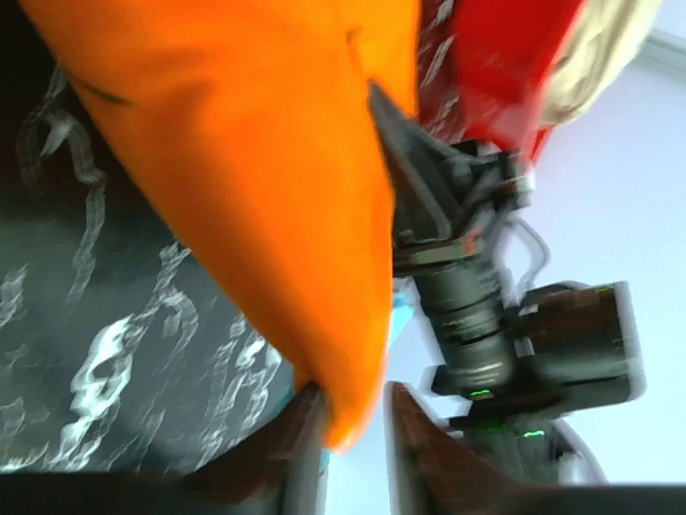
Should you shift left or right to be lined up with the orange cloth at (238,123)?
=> left
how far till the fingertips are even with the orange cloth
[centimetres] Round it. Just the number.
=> 3
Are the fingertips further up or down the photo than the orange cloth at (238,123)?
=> down
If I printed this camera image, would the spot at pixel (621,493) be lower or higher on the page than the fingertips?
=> lower
